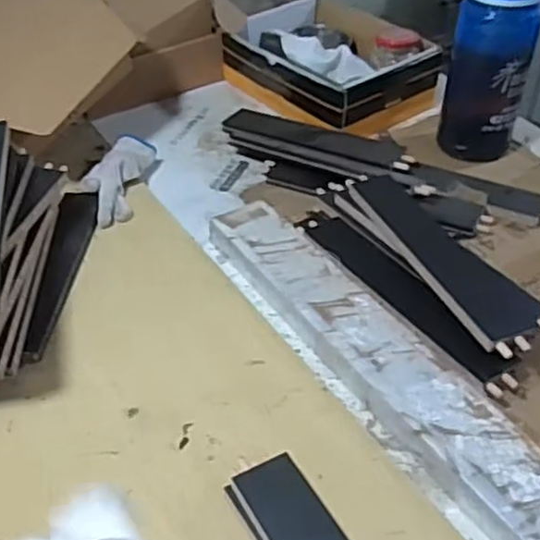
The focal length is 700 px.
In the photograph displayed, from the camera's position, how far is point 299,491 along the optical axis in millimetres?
576

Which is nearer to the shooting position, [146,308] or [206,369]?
[206,369]

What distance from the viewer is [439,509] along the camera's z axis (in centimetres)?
62.7

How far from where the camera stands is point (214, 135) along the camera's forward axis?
1101 mm

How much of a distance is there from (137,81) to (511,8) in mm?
565

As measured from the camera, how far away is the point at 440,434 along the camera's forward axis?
631 mm

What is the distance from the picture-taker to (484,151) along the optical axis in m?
1.01

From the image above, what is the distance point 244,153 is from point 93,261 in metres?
0.32

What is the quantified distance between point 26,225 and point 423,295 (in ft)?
1.45

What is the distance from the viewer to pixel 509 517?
1.884ft

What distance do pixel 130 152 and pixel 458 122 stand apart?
45.9 centimetres

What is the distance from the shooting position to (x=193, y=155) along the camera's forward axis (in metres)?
1.05

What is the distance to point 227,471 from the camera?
0.63 meters

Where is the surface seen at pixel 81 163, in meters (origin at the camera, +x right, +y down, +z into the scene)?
(-0.275, -0.156, 1.010)

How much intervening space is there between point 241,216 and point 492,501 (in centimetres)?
45.0

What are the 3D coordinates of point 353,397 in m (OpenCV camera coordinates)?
(0.083, 0.127, 0.705)

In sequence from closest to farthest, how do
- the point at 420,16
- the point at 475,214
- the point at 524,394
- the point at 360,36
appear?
1. the point at 524,394
2. the point at 475,214
3. the point at 360,36
4. the point at 420,16

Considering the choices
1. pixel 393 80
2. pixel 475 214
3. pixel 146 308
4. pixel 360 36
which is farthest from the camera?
pixel 360 36

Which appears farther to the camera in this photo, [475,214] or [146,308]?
[475,214]

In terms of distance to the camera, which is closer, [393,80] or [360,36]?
[393,80]

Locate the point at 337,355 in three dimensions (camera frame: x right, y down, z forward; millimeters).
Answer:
(67, 86, 712)

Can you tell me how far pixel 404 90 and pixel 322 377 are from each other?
0.56m

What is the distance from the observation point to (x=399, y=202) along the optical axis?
84.1 cm
